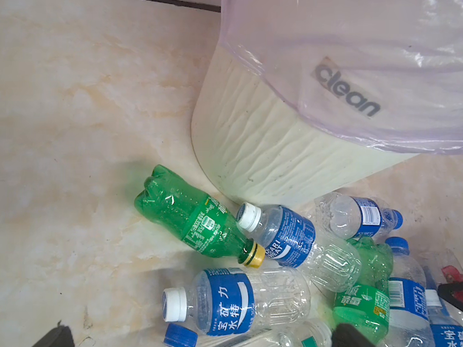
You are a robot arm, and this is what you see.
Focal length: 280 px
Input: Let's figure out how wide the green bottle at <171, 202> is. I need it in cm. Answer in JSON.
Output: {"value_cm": 5.5}
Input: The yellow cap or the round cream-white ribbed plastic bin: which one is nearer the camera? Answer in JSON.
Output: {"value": "round cream-white ribbed plastic bin"}
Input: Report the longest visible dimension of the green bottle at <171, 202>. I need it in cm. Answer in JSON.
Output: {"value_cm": 15.9}
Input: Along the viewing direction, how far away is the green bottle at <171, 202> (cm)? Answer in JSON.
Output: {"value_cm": 31.2}
